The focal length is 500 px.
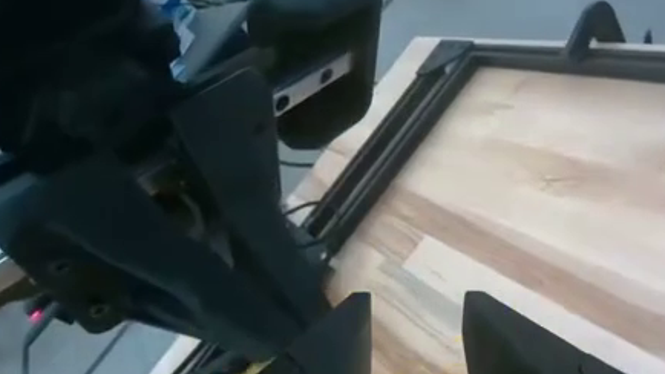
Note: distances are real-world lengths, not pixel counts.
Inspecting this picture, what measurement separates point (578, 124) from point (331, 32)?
0.39 metres

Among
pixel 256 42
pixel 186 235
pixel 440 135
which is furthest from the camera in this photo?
pixel 440 135

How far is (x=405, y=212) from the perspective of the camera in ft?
1.85

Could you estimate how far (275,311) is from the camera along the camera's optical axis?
117 mm

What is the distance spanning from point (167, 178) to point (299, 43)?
2.35 inches

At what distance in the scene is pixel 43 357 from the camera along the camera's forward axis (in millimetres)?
3474

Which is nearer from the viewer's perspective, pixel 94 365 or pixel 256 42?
pixel 256 42

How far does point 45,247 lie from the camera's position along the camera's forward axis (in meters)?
0.12

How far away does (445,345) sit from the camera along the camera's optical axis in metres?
0.42

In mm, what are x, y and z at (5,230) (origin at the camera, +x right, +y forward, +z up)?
(-69, 109, -9)

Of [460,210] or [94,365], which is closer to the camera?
[460,210]

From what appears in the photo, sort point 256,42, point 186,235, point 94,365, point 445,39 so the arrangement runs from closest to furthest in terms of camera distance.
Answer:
point 186,235, point 256,42, point 445,39, point 94,365

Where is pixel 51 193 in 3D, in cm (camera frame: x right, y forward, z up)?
(-6.1, 11.3, -0.2)

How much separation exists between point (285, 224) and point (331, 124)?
7.8cm

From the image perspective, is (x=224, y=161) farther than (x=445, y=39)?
No

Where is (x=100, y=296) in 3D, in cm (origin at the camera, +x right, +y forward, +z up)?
(-6.2, 13.5, -2.9)

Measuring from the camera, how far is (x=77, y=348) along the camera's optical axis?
3225 millimetres

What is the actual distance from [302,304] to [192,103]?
0.06 metres

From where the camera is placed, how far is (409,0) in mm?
3096

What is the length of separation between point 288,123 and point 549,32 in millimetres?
2133

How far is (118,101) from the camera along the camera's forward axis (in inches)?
5.33

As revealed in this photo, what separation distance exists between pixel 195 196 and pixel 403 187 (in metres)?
0.47

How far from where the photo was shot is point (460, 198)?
51.9 centimetres
